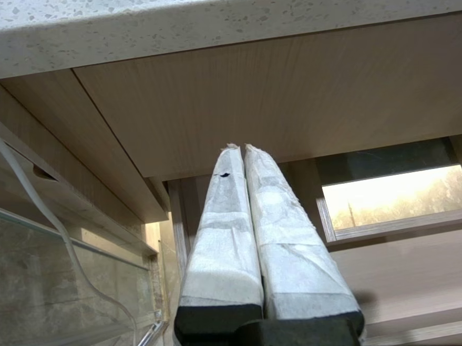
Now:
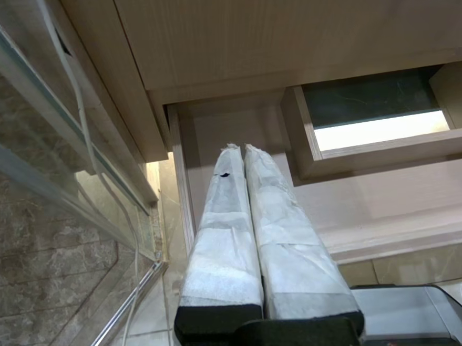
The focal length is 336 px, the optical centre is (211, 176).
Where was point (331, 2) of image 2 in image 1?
[353, 102]
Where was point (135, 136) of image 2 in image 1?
[133, 206]
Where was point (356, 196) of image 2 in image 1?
[369, 266]
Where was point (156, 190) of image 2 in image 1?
[156, 243]
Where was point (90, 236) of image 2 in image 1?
[88, 290]
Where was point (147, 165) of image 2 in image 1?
[146, 226]
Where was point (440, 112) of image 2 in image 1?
[459, 167]
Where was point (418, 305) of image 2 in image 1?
out of view
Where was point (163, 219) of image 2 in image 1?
[164, 273]
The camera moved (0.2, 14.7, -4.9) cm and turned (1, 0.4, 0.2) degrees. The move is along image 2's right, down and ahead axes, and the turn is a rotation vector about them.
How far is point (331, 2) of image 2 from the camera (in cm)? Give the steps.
Match in image 1: (353, 102)
Lens distortion: small
Corrected for the turn = (353, 102) rotated by (-1, -0.4, -0.2) degrees = (349, 108)
Shift in y = 108 - 2 = 106 px
Pixels from centre = 108 - 176 = -68 px
Depth = (focal length · move down - pixels from centre · move ahead) / shift = (336 · 14.7 - (-68) · (-4.9)) / 106 = (4939.2 - 333.2) / 106 = 4606 / 106 = 43.5 cm
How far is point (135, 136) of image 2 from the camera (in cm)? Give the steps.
Match in image 1: (133, 206)
Lens distortion: small
Corrected for the turn = (133, 206) rotated by (-1, -0.4, -0.2) degrees = (131, 212)
Shift in y = 212 - 136 = 76 px
Pixels from centre = 212 - 176 = 36 px
Depth = (focal length · move down - pixels from centre · move ahead) / shift = (336 · 14.7 - 36 · (-4.9)) / 76 = (4939.2 - (-176.4)) / 76 = 5115.6 / 76 = 67.3 cm
